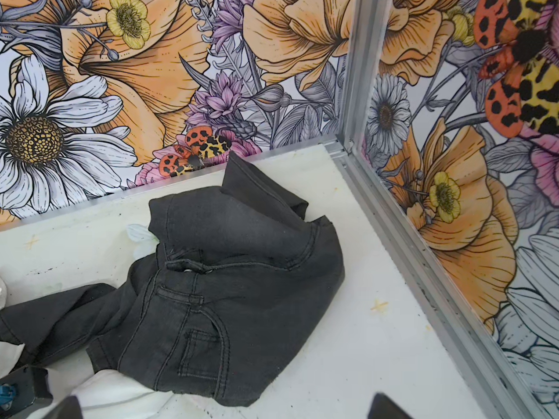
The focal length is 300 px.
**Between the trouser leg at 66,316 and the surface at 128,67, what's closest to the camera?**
The trouser leg at 66,316.

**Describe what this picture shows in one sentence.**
A crumpled pair of dark grey or black jeans lies on a white surface, in front of panels printed with large flowers and butterflies.

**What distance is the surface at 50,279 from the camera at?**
42.1 cm.

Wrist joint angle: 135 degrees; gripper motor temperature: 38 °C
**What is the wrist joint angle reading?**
The wrist joint angle is 135 degrees.

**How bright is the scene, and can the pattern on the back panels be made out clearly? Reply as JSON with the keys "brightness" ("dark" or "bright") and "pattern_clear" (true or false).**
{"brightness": "bright", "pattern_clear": true}

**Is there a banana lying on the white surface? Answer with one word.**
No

